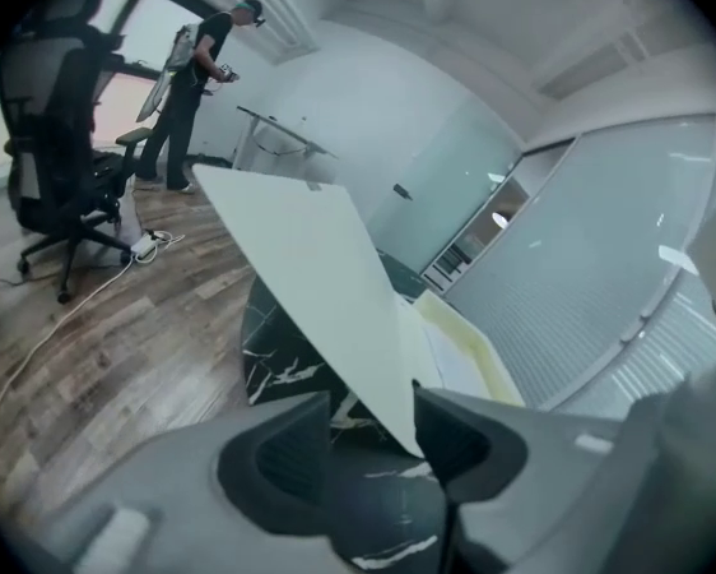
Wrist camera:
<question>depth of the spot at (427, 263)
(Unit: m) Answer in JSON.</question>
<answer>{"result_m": 2.18}</answer>
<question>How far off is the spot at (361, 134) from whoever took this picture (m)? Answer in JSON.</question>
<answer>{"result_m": 1.81}</answer>
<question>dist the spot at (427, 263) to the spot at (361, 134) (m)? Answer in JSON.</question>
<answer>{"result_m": 1.63}</answer>
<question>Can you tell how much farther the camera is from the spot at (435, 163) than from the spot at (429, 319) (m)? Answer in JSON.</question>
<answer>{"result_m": 1.29}</answer>
